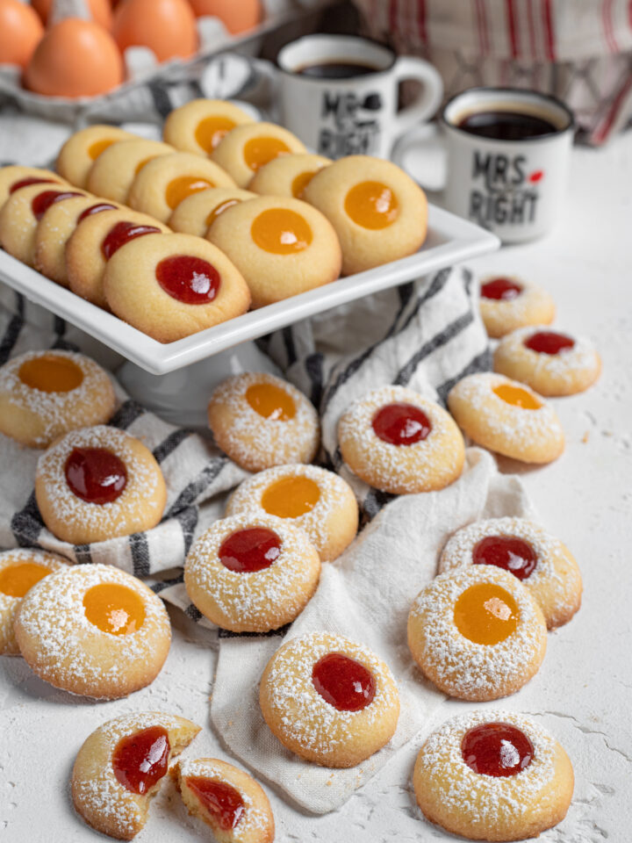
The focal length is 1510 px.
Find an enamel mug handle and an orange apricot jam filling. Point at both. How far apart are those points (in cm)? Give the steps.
Enamel mug handle: pixel (425, 96), depth ≈ 72.2 cm
Orange apricot jam filling: pixel (485, 614), depth ≈ 48.7 cm
Gap in the image plane ≈ 21.9 cm
Depth gap = 72.2 − 48.7 = 23.5 cm
Total distance = √(gap in the image plane² + depth gap²) = √(21.9² + 23.5²) = 32.1 cm
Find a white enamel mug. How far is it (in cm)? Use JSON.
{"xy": [499, 165], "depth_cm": 65.7}
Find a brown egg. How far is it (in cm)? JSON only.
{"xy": [75, 61], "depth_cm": 70.6}
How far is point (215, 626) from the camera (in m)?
0.504
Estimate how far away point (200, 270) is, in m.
0.510
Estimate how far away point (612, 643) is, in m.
0.502
